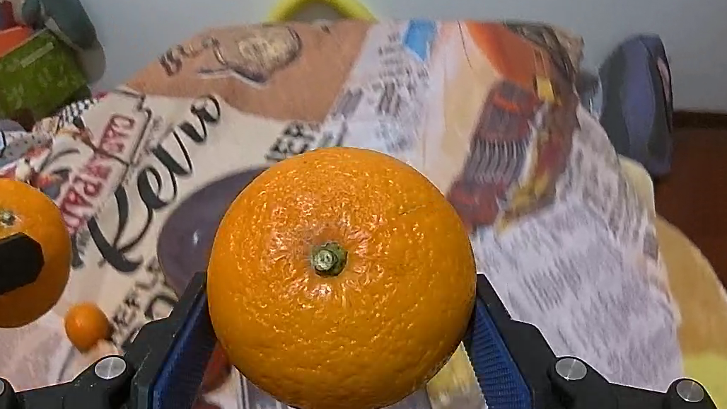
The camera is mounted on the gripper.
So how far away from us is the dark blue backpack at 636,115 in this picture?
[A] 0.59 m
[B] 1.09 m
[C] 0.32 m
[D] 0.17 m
B
